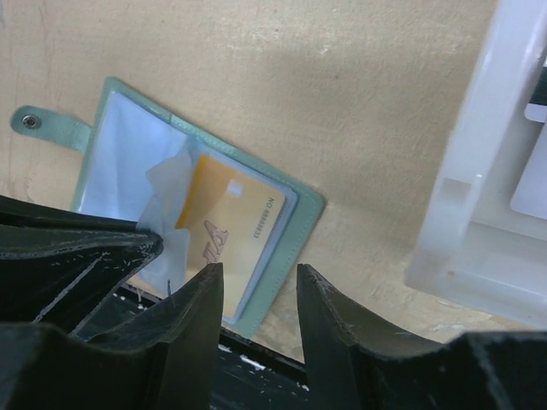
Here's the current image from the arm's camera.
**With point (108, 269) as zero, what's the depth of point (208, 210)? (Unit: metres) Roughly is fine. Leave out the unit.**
0.05

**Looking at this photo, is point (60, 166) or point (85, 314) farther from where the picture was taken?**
point (60, 166)

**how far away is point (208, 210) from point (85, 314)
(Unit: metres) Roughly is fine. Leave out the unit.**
0.09

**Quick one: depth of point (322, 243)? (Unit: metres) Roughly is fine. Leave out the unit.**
0.20

